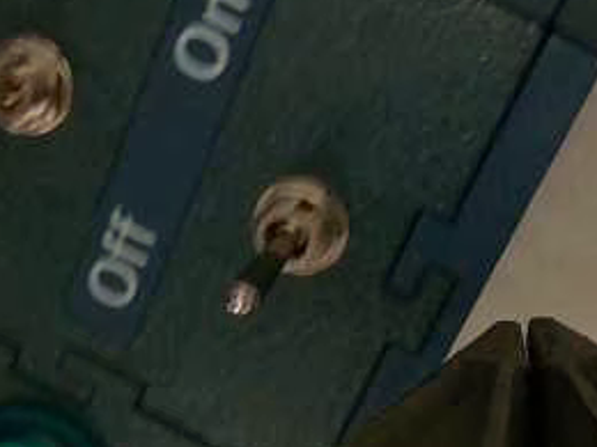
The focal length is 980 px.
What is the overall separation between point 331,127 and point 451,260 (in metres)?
0.029

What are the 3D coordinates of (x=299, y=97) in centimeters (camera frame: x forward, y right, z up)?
(15.8, 0.1, 2.0)

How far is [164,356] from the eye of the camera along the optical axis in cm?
18.1

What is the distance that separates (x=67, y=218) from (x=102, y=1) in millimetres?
39

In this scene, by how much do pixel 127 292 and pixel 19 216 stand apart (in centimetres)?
2.3

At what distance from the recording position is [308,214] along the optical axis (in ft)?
0.529

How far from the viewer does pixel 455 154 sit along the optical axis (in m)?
0.154

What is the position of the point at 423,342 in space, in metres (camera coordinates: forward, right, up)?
(0.165, 0.022, -0.020)

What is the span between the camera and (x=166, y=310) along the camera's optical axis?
0.582 feet

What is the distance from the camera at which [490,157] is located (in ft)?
0.499

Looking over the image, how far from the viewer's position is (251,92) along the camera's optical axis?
6.32 inches

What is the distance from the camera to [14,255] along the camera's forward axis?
183mm

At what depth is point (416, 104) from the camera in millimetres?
153

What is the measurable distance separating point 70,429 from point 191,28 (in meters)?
0.079

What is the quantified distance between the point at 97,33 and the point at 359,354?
0.068 m

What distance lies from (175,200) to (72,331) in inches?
1.31

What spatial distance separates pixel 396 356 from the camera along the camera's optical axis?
168 mm

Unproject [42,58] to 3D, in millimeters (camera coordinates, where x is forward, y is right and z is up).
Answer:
(168, -41, 27)
